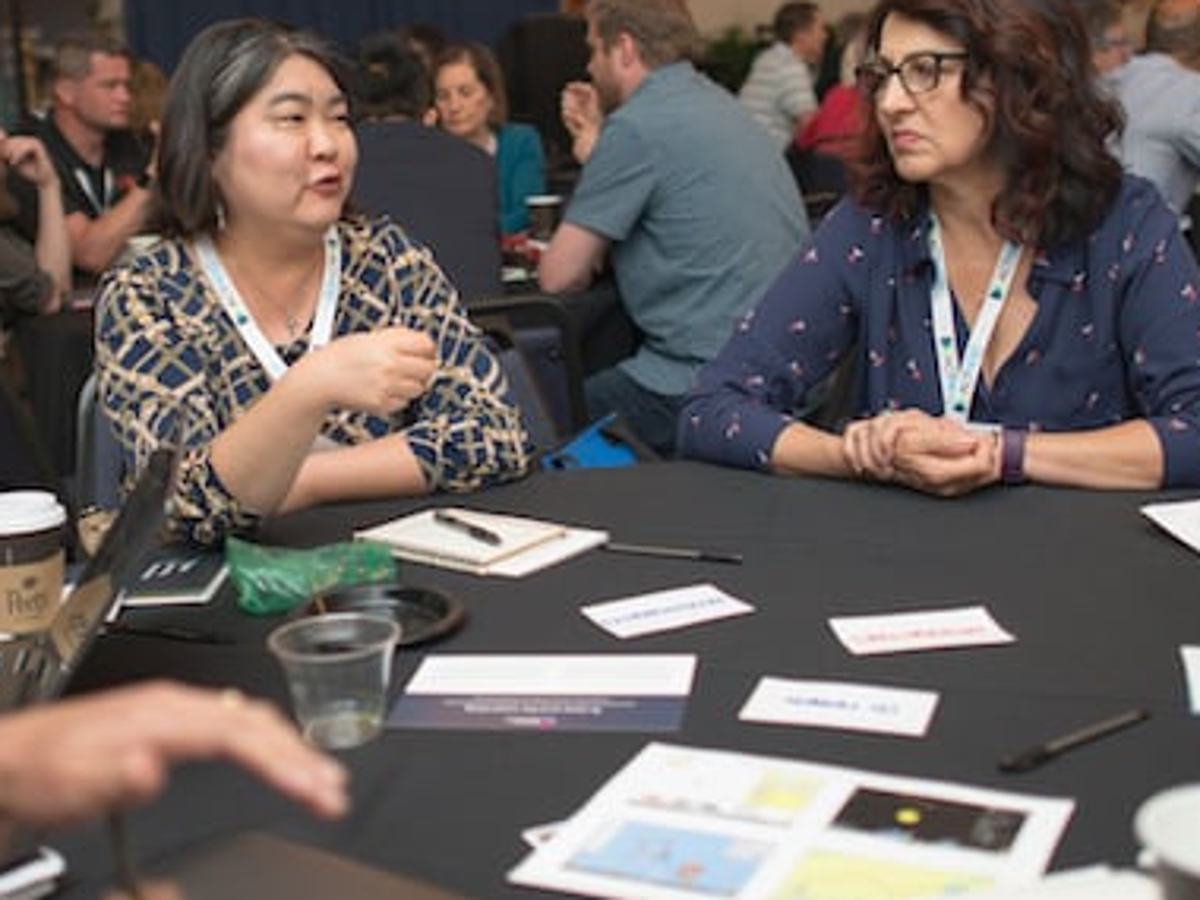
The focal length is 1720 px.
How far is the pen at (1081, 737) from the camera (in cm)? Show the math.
Edge pixels: (1000, 773), (1146, 708)
Actual span across the view ≈ 11.8 cm
Span in the image = √((1146 − 1000)² + (773 − 708)²) = 160 px
Distance = focal length × actual span ÷ span in the image = 1720 × 11.8 ÷ 160 = 126.8 cm
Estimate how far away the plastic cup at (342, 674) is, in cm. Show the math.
Edge pixels: (334, 612), (334, 754)
Actual span across the view ≈ 11.3 cm
Span in the image = 754 − 612 = 142 px
Distance = focal length × actual span ÷ span in the image = 1720 × 11.3 ÷ 142 = 136.9 cm
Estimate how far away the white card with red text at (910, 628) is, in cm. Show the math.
Edge pixels: (834, 637), (1001, 624)
Actual span across the view ≈ 15.0 cm
Span in the image = √((1001 − 834)² + (637 − 624)²) = 168 px
Distance = focal length × actual span ÷ span in the image = 1720 × 15.0 ÷ 168 = 153.6 cm
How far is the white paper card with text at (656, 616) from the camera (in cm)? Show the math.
Edge pixels: (594, 627), (741, 599)
Actual span across the view ≈ 14.3 cm
Span in the image = √((741 − 594)² + (627 − 599)²) = 150 px
Distance = focal length × actual span ÷ span in the image = 1720 × 14.3 ÷ 150 = 164.0 cm
